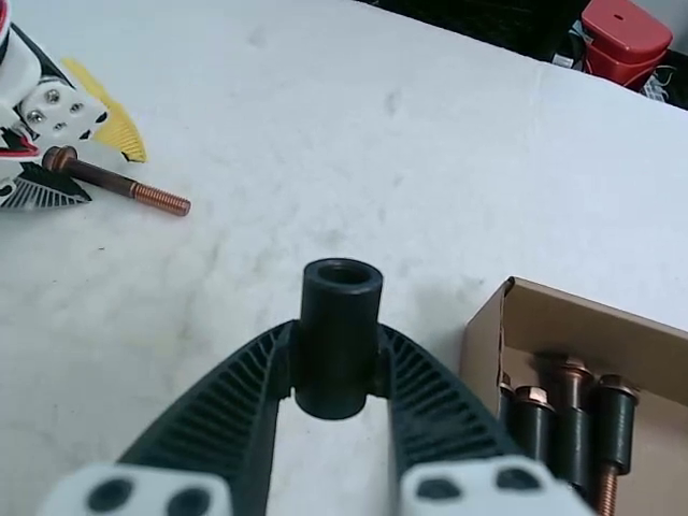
Prompt: how far away is the black sleeve at (342, 302) from the camera in this shot
1. 178 mm 2. 118 mm
Response: 2

Prompt: how far away is the spot at pixel (89, 395) from the camera in this shot
1. 319 mm 2. 129 mm 3. 202 mm
Response: 3

Prompt: how far away is the spot at pixel (592, 450) from the camera in this shot
1. 219 mm 2. 148 mm
Response: 1

Prompt: how far away is the spot at pixel (643, 499) from the camera in this shot
1. 1496 mm 2. 223 mm 3. 793 mm 4. 420 mm
Response: 2

Prompt: how far away is the spot at pixel (418, 458) from the camera in this shot
1. 84 mm 2. 166 mm
Response: 1

Prompt: how far away is the spot at pixel (53, 233) from the camera in this shot
1. 242 mm 2. 380 mm
Response: 1

Prompt: Checking: how far is the spot at pixel (30, 262) from my camera right now?
1. 230 mm 2. 2040 mm 3. 986 mm 4. 477 mm
Response: 1

Prompt: The spot at pixel (608, 106) is how far from the camera?
1. 412 mm 2. 136 mm 3. 236 mm
Response: 1

